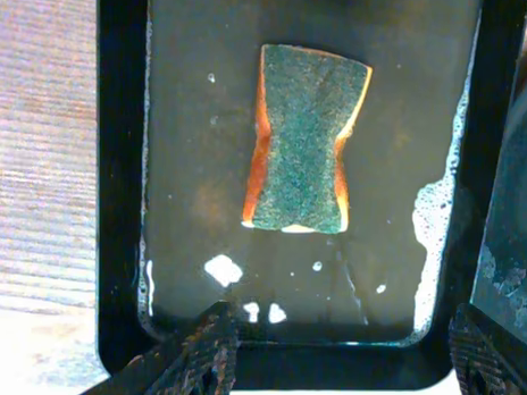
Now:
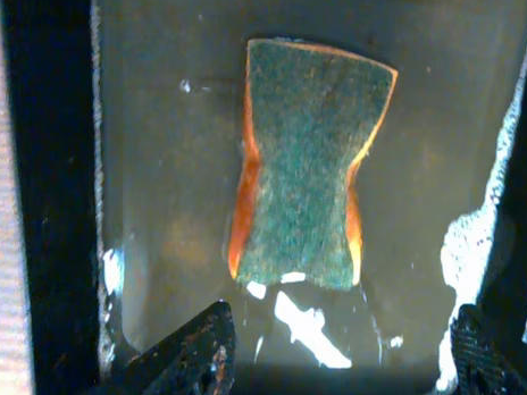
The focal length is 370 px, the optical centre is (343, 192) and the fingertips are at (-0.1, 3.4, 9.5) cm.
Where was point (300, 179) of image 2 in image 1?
[300, 148]
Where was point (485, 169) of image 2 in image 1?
[445, 146]
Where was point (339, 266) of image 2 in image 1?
[329, 214]
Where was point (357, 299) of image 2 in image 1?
[345, 246]
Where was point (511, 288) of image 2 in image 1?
[470, 249]
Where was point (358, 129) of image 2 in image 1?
[343, 109]
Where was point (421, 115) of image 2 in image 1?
[393, 102]
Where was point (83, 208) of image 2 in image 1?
[135, 173]
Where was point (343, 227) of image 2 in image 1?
[332, 183]
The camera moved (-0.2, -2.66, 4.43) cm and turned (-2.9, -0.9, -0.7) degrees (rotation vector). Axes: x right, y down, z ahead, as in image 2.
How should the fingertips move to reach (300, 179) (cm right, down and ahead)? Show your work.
Match in image 1: (300, 148)
Lens distortion: small
With the camera's turn undone = (300, 148) rotated by (2.9, 0.9, 0.7) degrees = (306, 128)
Parallax in y = 128 - 179 = -51 px
Pixels from centre = 128 - 192 = -64 px
Depth = (focal length * move down - pixels from centre * move ahead) / parallax = (370 * (-2.66) - (-64) * 4.43) / (-51) = (-984.2 - (-283.52)) / (-51) = -700.68 / (-51) = 13.7 cm
Right of the camera = (x - centre x) * depth / focal length = (300 - 343) * 13.7 / 370 = -1.6 cm
Down from the camera = (y - centre y) * depth / focal length = (179 - 192) * 13.7 / 370 = -0.5 cm
Offset = (right, down, depth) - fingertips = (-1.6, -0.5, 13.7) - (-0.1, 3.4, 9.5) = (-1.5, -3.9, 4.2) cm
Is that point where the fingertips would close? no
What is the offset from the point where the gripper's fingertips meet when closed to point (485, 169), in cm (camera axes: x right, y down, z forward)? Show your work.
Match in image 1: (445, 146)
Lens distortion: small
With the camera's turn undone = (445, 146) rotated by (2.9, 0.9, 0.7) degrees = (453, 128)
Parallax in y = 128 - 169 = -41 px
Pixels from centre = 128 - 192 = -64 px
Depth = (focal length * move down - pixels from centre * move ahead) / parallax = (370 * (-2.66) - (-64) * 4.43) / (-41) = (-984.2 - (-283.52)) / (-41) = -700.68 / (-41) = 17.1 cm
Right of the camera = (x - centre x) * depth / focal length = (485 - 343) * 17.1 / 370 = 6.6 cm
Down from the camera = (y - centre y) * depth / focal length = (169 - 192) * 17.1 / 370 = -1.1 cm
Offset = (right, down, depth) - fingertips = (6.6, -1.1, 17.1) - (-0.1, 3.4, 9.5) = (6.7, -4.5, 7.6) cm
Is that point where the fingertips would close? no
